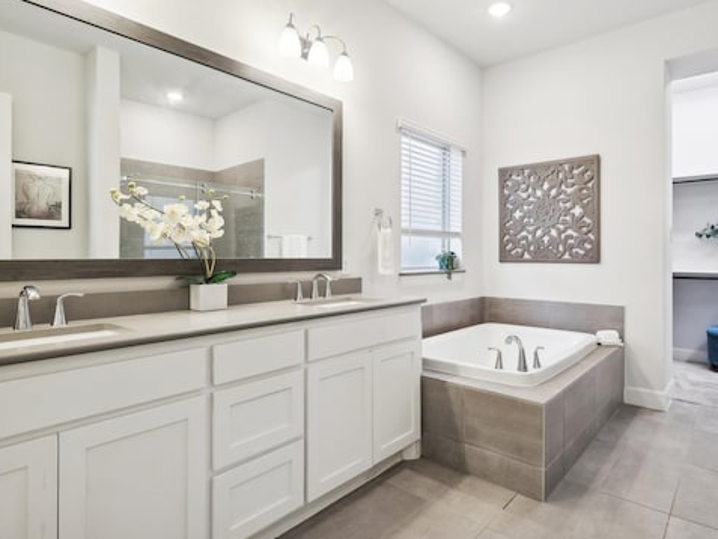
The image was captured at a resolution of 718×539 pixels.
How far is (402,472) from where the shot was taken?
2.34 m

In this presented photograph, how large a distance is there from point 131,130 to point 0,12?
497 millimetres

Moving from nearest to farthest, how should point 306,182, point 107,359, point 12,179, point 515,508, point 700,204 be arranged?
point 107,359
point 12,179
point 515,508
point 306,182
point 700,204

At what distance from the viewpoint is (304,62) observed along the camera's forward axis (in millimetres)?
2501

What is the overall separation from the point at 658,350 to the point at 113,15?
3771mm

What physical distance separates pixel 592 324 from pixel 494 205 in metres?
1.33

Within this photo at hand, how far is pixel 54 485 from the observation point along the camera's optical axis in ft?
4.14

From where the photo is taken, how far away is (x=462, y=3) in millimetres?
2977

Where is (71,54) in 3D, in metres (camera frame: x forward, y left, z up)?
(1.72, 1.05, 0.80)

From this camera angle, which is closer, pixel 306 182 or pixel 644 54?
pixel 306 182

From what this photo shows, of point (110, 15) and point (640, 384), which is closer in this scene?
point (110, 15)

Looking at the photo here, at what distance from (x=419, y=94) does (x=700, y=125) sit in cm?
330

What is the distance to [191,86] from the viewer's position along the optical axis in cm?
205

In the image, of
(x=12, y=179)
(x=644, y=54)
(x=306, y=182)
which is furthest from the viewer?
(x=644, y=54)

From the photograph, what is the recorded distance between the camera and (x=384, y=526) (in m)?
1.89

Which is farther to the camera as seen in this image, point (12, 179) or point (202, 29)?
point (202, 29)

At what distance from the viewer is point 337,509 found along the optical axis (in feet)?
6.66

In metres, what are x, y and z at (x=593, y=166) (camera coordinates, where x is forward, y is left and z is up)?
(3.29, -1.88, 0.82)

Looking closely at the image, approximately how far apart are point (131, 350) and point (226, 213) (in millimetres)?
925

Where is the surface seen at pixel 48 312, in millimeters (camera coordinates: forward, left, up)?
(1674, 1078, -148)

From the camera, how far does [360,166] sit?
9.27ft

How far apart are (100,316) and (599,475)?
245cm

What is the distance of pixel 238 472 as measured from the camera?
1648mm
